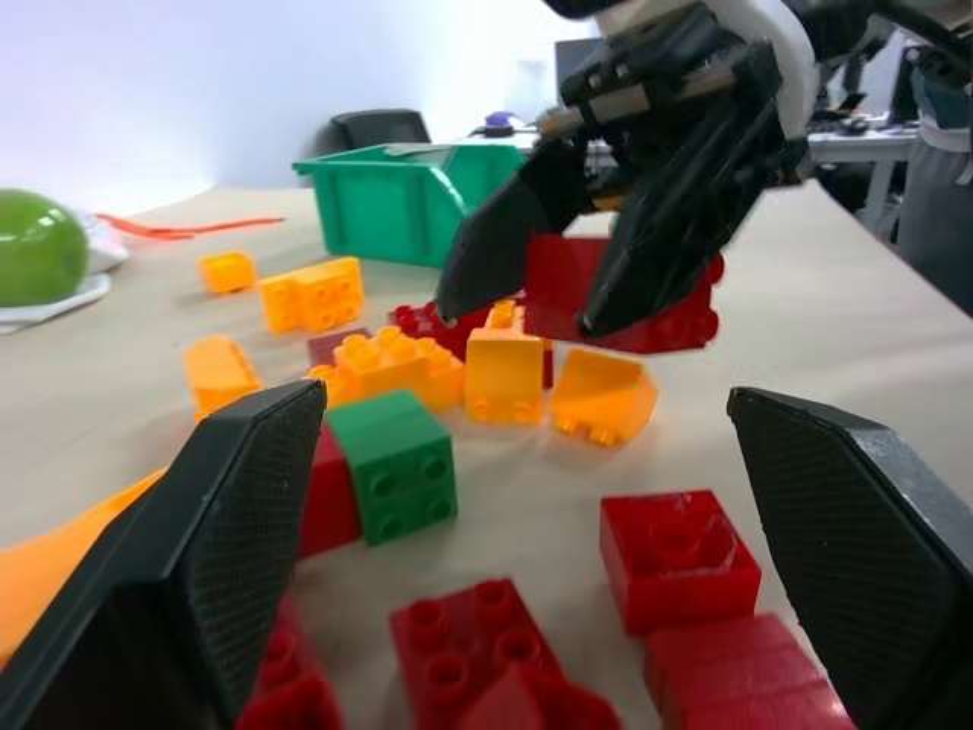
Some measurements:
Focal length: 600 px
From the camera's viewpoint, the closer of the teal bin at (x=393, y=201) and the green block at (x=397, y=447) is the green block.
Tip to tip, the green block at (x=397, y=447) measures about 4.3 cm.
Side to side, the width of the green block at (x=397, y=447) is about 3.0 cm.
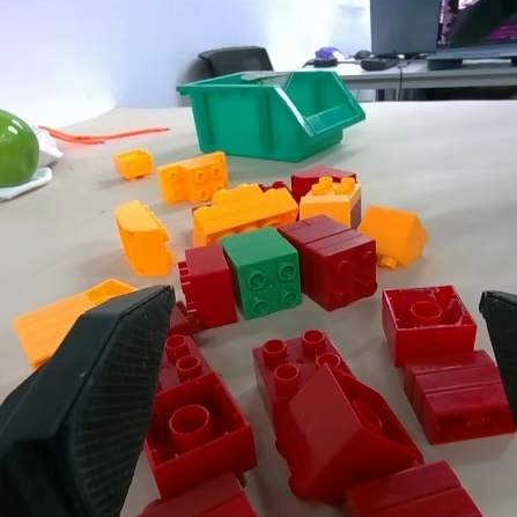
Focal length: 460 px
From the camera's viewpoint, the closer of the teal bin at (x=261, y=115) and the green block at (x=264, y=261) is the green block.
